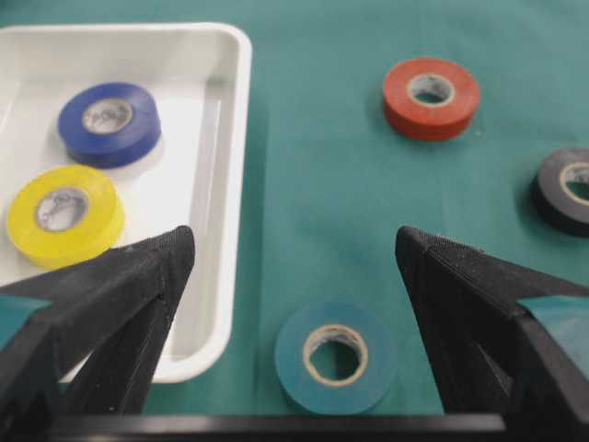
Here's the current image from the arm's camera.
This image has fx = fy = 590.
What's the grasp width for the blue tape roll at pixel <109, 123>?
[1] 12.2 centimetres
[2] 35.0 centimetres
[3] 7.2 centimetres
[4] 20.7 centimetres
[3]
Checking: how far is the yellow tape from my camera right now?
[1] 60.3 centimetres
[2] 128.9 centimetres
[3] 41.3 centimetres
[4] 88.2 centimetres
[3]
Need depth of the blue tape roll at pixel <109, 123> from the camera.
[1] 153.9 centimetres
[2] 84.2 centimetres
[3] 25.2 centimetres
[4] 46.0 centimetres
[4]
